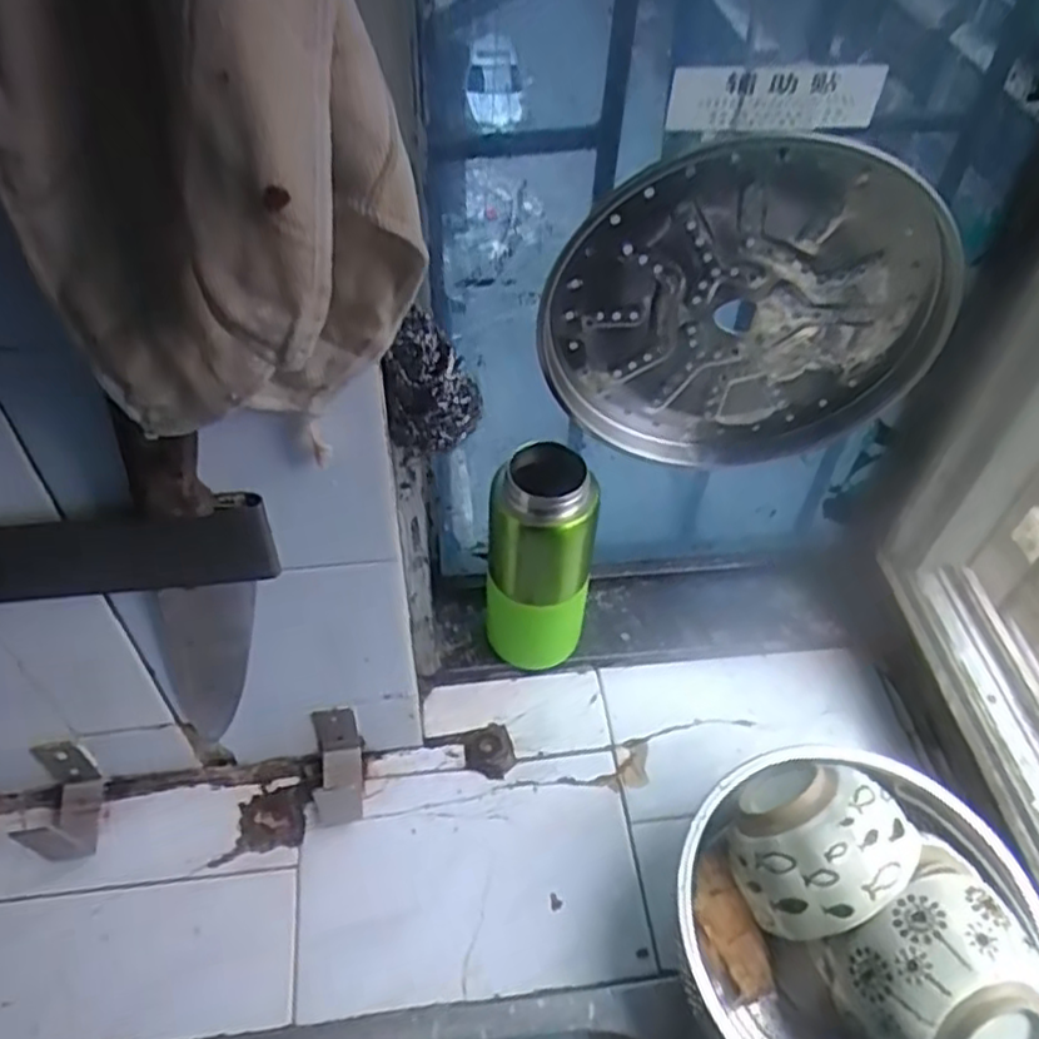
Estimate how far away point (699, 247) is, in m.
0.51
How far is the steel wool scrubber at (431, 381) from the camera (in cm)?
38.7
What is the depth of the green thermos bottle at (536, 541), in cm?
62.2
